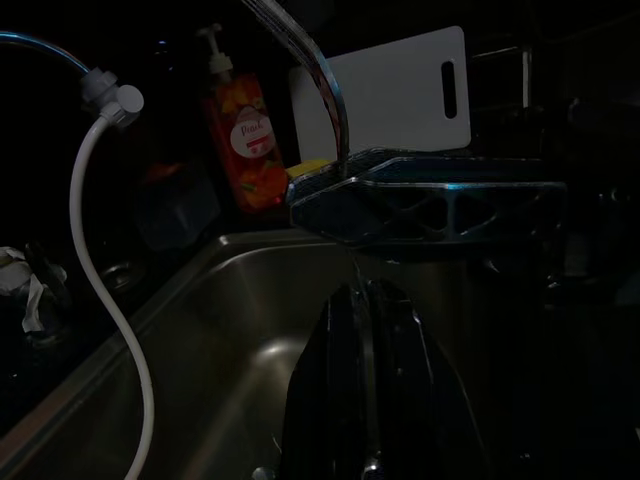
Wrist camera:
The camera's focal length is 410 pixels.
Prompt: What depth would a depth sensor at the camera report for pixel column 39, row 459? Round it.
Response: 36 centimeters

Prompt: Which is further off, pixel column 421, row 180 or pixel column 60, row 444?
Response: pixel column 60, row 444

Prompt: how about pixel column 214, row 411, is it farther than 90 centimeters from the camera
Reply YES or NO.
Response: NO

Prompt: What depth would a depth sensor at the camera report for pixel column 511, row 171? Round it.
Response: 11 centimeters

